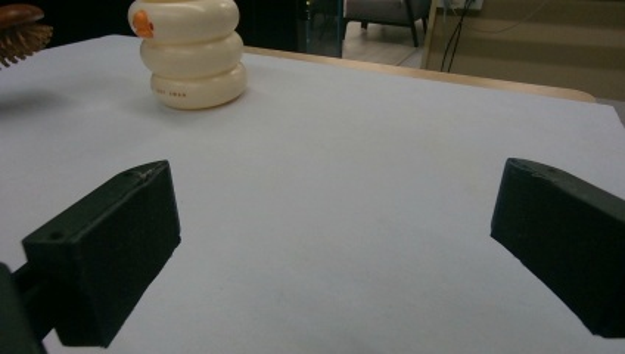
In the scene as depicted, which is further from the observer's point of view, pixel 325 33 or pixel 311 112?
pixel 325 33

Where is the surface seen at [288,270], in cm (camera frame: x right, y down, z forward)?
(-1.2, 4.9, 16.6)

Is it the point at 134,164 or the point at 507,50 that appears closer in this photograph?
the point at 134,164

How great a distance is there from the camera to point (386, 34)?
142.61 inches

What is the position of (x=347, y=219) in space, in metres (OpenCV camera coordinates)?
(0.021, 0.026, 0.196)

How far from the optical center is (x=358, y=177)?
0.230 m

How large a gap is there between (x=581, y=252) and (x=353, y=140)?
0.699 ft

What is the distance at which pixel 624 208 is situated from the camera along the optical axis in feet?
0.210

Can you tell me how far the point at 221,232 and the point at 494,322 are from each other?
0.479ft

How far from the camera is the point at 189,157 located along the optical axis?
0.851 feet

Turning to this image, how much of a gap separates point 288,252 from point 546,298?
0.412 ft

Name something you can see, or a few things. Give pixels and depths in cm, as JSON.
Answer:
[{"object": "cup", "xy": [192, 50], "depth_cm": 29.8}, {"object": "hairbrush", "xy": [21, 30], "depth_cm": 30.9}]

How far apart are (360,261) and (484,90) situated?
11.43 inches

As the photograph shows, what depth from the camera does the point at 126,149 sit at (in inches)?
10.71

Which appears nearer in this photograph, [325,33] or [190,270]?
[190,270]

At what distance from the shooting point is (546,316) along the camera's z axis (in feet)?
0.460

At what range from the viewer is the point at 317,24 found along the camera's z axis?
2.054m

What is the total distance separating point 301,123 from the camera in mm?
304
